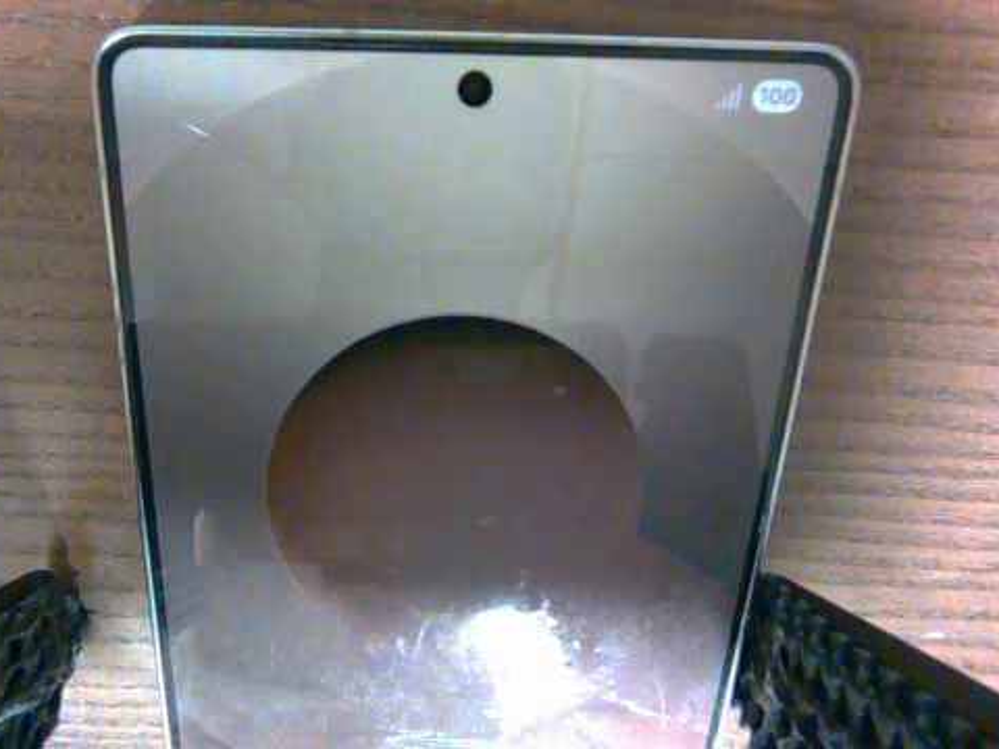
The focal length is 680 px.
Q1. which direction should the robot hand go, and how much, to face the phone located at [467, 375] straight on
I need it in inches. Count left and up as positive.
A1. (-0.3, 1.5)

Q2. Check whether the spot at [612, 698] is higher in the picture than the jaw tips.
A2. no

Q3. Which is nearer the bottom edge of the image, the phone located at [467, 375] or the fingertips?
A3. the fingertips

